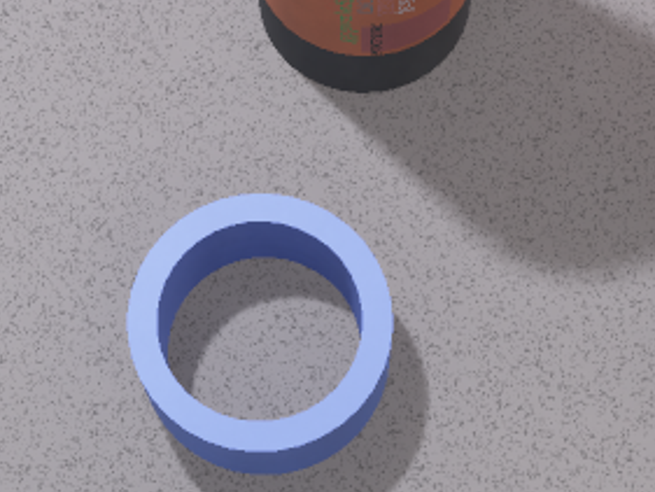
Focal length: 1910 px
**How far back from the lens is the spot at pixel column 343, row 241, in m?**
It's about 0.717 meters away.

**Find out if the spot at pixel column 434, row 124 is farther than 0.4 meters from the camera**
yep

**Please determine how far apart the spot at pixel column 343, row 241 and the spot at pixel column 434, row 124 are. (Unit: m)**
It's about 0.088 meters.

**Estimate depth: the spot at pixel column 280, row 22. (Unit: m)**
The camera is 0.753 meters from the spot at pixel column 280, row 22.

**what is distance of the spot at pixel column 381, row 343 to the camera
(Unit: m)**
0.705 meters.

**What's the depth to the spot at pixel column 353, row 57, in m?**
It's 0.749 meters away.

